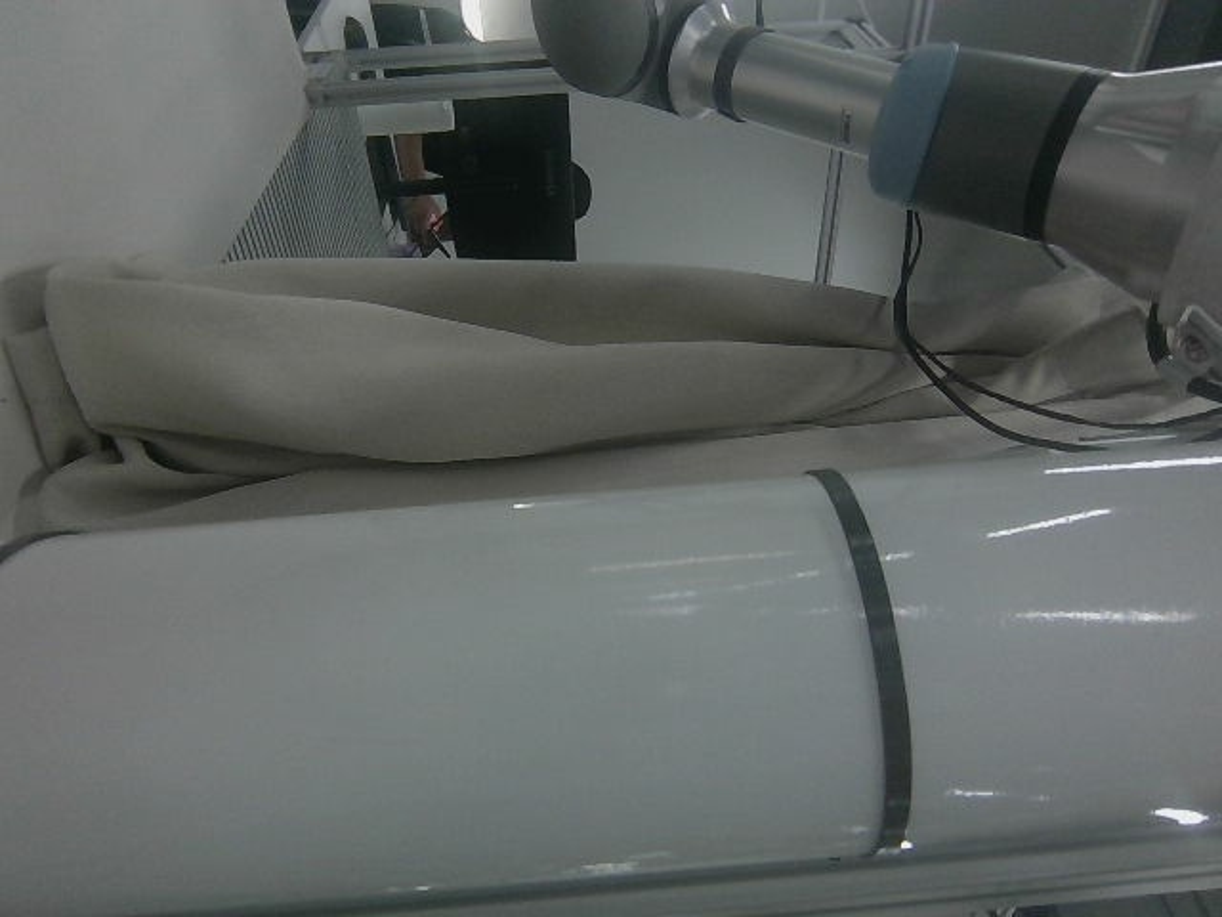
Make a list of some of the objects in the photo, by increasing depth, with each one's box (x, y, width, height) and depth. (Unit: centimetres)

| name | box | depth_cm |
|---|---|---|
| white glossy panel | [0, 480, 882, 435] | 23.7 |
| white glossy panel | [852, 449, 370, 403] | 24.3 |
| beige fabric | [10, 260, 1176, 271] | 57.2 |

